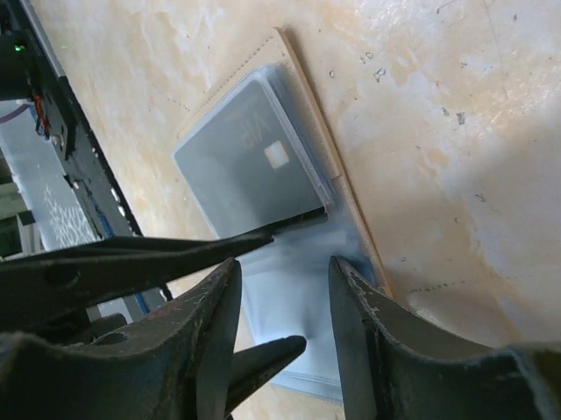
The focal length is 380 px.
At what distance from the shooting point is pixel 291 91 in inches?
5.61

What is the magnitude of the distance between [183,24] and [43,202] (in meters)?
0.57

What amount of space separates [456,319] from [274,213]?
83mm

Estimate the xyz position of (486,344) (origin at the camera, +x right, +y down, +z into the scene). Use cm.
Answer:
(6.3, 4.2, 11.3)

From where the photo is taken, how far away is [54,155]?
472 millimetres

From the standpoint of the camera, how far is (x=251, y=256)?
196 millimetres

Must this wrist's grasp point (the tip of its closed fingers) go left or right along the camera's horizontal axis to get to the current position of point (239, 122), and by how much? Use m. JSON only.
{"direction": "left", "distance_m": 0.020}

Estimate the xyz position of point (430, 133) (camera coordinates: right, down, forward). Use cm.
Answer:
(4.3, -2.2, 10.7)

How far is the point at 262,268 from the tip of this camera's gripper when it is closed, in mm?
44

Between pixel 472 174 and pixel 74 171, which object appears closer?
pixel 472 174

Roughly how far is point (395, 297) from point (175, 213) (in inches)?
6.79

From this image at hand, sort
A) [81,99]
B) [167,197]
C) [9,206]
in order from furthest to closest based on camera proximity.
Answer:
[9,206], [81,99], [167,197]

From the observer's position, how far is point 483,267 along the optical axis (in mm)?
106

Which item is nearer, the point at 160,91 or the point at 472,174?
the point at 472,174

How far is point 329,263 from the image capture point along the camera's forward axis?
0.504 feet

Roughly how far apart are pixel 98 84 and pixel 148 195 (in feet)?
0.31

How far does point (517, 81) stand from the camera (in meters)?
0.09

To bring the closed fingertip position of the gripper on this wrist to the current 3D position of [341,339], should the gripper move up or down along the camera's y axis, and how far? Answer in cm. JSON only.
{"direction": "down", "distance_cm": 2.1}

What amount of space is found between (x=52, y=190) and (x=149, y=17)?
428mm

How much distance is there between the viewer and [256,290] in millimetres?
201

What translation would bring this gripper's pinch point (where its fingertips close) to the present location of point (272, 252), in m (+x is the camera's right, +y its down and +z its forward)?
(-0.006, -0.001, 0.031)

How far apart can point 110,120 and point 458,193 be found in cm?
27.9

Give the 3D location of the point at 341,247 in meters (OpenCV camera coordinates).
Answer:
(0.024, 0.014, 0.145)

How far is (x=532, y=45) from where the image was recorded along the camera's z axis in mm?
82

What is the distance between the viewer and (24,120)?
54.5 centimetres

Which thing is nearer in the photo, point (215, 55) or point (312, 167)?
point (312, 167)

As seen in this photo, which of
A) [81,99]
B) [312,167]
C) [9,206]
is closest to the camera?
[312,167]
